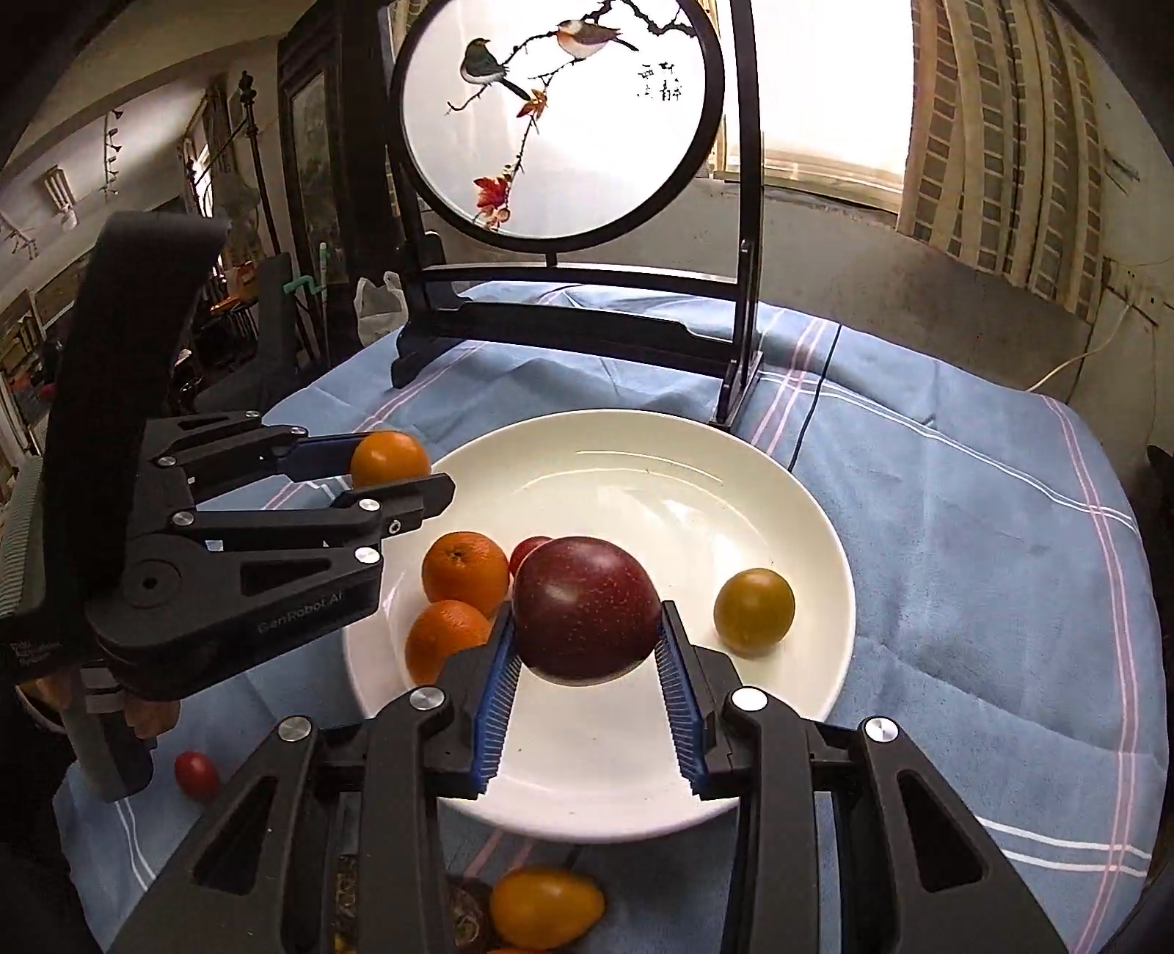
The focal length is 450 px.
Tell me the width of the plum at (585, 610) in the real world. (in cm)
3.6 centimeters
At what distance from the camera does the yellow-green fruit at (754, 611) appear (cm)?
18.3 centimeters
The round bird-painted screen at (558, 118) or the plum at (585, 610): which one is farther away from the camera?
the round bird-painted screen
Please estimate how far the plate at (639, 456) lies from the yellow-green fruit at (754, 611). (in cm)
14.0 centimeters
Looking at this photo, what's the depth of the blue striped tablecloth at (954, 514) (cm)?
24.6 centimeters
